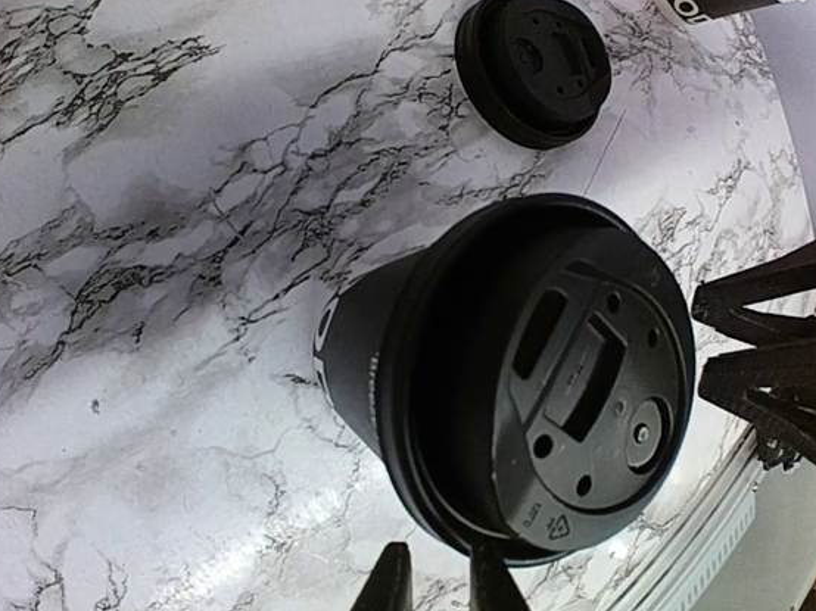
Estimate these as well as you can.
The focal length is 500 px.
how much do i slide the jaws over and up or down so they're lined up on the black lid at (533, 65)
Right 4.6 centimeters, up 10.0 centimeters
how far r the fingers from the marble
16.2 centimeters
The black lid at (533, 65) — how far ahead of the fingertips along the approach axis?
18.6 centimeters
